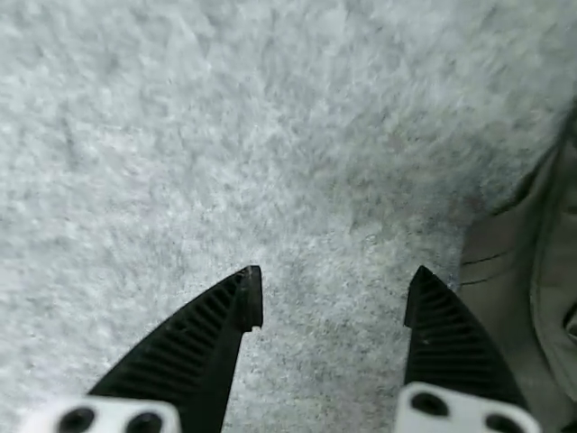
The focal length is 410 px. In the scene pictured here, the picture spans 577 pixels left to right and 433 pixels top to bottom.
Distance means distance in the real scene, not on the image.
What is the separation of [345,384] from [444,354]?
0.111 m

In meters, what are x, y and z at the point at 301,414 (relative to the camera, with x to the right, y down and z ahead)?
(0.011, 0.097, 0.196)

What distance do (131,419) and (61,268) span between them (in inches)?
4.39

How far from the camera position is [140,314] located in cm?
17.2

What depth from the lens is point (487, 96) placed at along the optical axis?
0.129 m

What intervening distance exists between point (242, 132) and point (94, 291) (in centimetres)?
9.3

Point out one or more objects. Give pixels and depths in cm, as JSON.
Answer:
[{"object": "olive shirt", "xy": [533, 271], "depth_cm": 15.7}]

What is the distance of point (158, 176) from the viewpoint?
0.473 ft

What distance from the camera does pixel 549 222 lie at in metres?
0.146

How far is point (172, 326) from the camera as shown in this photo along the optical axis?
0.099 metres

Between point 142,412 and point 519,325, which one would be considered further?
point 519,325

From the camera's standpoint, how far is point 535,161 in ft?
0.455

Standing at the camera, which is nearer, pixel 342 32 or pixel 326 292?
pixel 342 32

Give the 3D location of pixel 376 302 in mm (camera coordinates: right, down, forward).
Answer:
(40, 37, 166)

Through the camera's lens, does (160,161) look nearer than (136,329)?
Yes

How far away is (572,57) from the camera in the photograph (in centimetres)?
12.3

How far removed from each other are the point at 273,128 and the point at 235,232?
4.2 centimetres

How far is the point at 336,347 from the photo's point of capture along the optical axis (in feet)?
0.581
